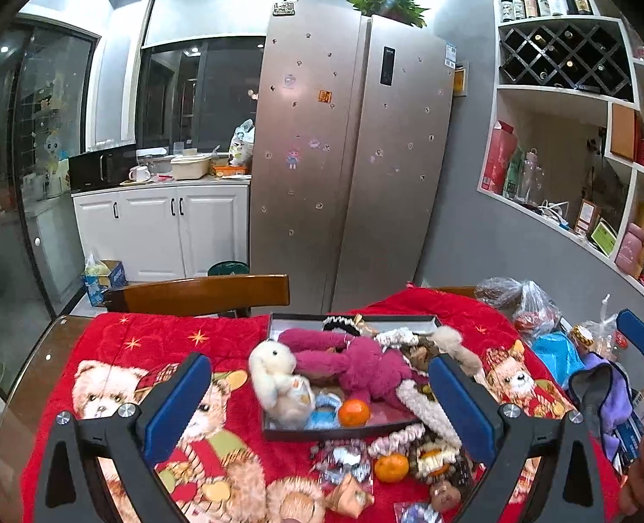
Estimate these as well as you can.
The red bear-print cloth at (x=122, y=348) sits 33.5 cm from the camera.
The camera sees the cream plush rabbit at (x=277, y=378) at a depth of 26.2 cm.
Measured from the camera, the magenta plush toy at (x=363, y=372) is 31.7 cm away.
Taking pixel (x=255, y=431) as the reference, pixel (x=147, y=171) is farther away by 111.6 cm.
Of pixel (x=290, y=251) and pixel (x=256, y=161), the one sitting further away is pixel (x=290, y=251).
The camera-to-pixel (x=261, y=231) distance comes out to 119.9 cm.
